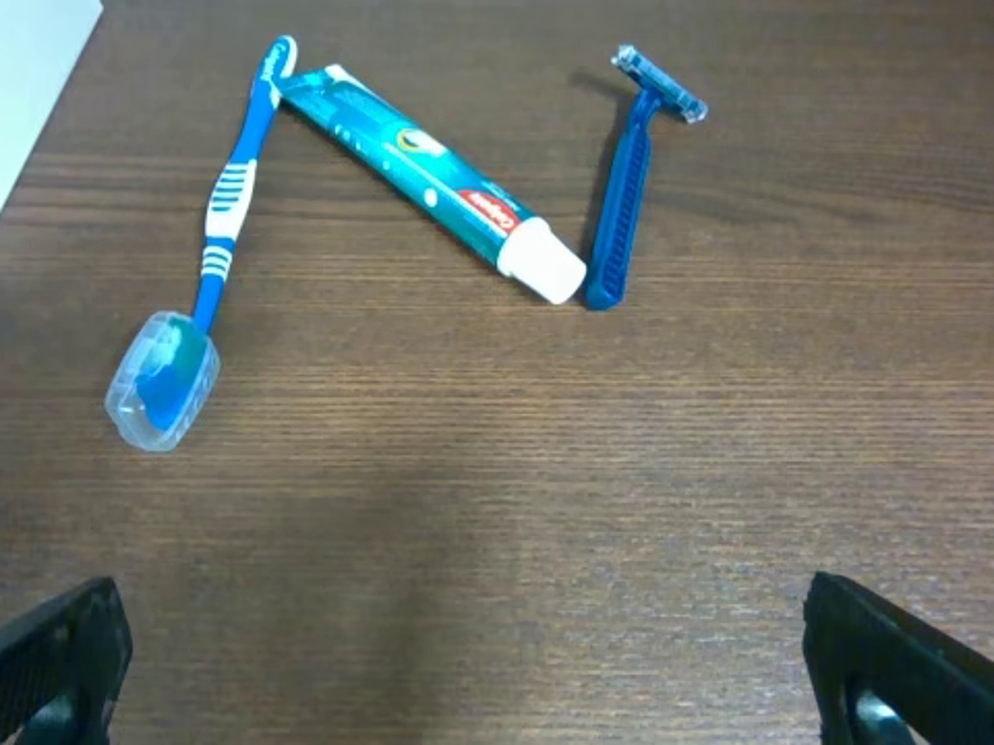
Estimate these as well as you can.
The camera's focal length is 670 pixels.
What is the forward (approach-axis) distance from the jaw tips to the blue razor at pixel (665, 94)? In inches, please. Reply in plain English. Counting only the direction the gripper points, the blue razor at pixel (665, 94) is ahead of the jaw tips by 8.6 inches.
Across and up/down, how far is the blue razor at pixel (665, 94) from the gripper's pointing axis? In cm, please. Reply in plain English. In the gripper frame, pointing the fingers straight at the blue razor at pixel (665, 94) calls for a shift of 8.5 centimeters to the right and 6.1 centimeters up.
